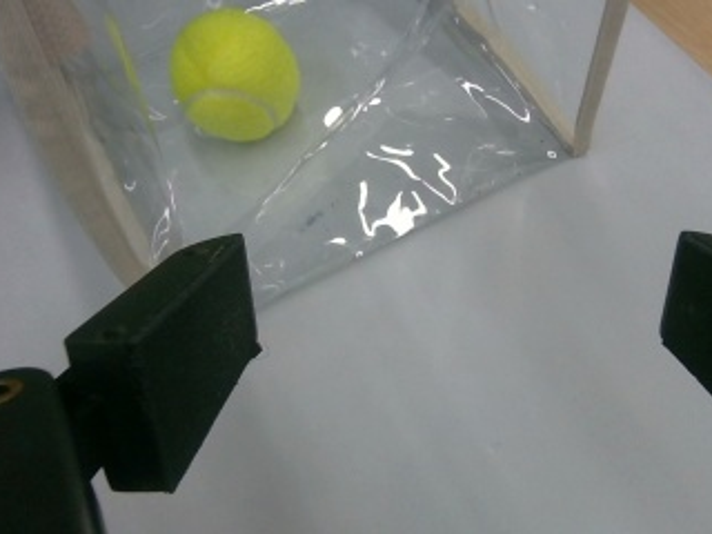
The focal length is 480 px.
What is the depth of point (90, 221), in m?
0.148
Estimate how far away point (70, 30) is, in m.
0.117
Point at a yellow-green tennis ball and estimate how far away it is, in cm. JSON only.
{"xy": [232, 74], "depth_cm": 23.6}
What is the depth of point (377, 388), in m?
0.232
